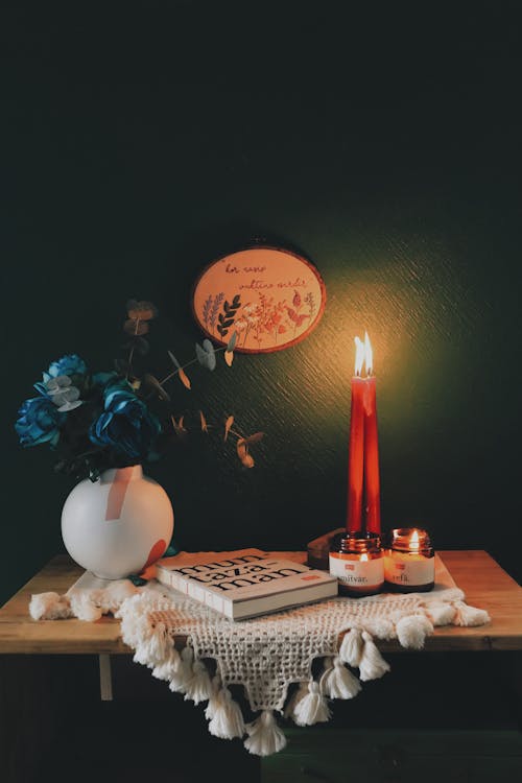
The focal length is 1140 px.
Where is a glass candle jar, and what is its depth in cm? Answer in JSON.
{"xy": [357, 564], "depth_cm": 138.3}
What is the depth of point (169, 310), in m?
1.62
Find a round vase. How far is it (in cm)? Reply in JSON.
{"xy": [117, 523], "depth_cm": 141.7}
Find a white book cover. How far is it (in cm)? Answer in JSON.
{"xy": [250, 584], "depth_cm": 137.5}
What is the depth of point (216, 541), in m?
1.65
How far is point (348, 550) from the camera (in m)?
1.39
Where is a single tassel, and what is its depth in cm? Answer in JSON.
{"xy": [227, 717], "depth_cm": 127.5}
